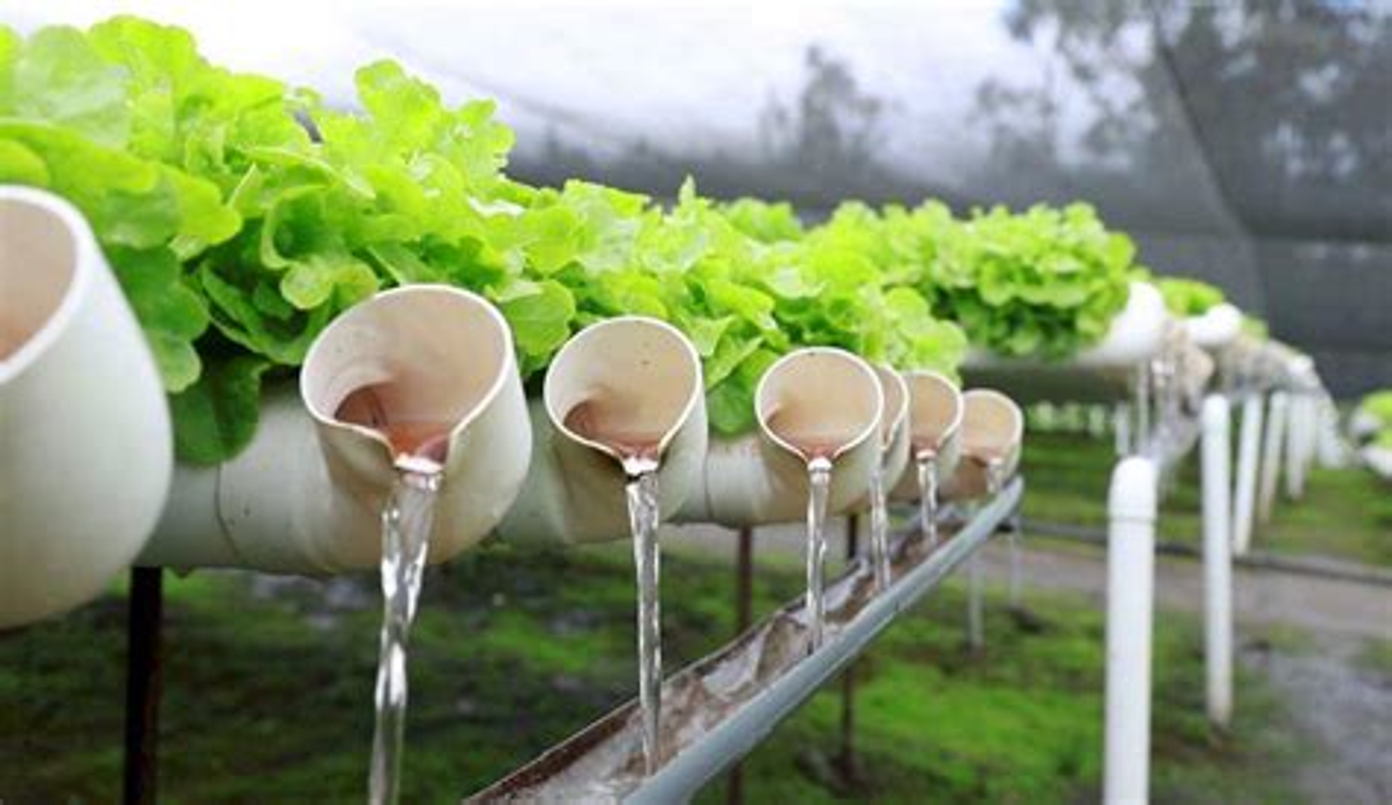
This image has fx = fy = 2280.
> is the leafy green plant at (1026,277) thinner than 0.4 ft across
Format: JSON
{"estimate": false}
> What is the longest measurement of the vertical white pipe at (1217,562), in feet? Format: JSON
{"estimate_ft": 2}
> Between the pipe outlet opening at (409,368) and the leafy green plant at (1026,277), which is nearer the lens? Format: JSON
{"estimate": "pipe outlet opening"}
